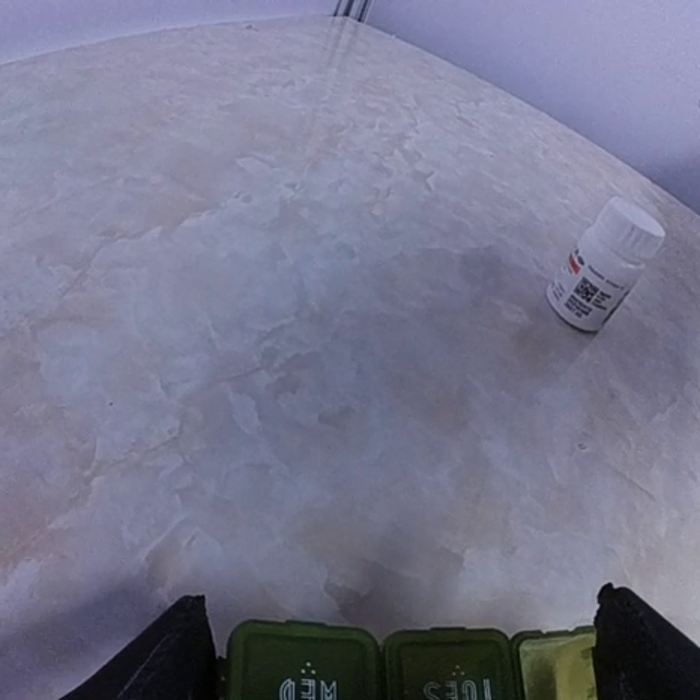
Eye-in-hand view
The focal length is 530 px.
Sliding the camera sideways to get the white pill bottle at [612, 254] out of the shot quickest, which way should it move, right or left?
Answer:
Left
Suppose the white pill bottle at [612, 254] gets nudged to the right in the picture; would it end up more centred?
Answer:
No
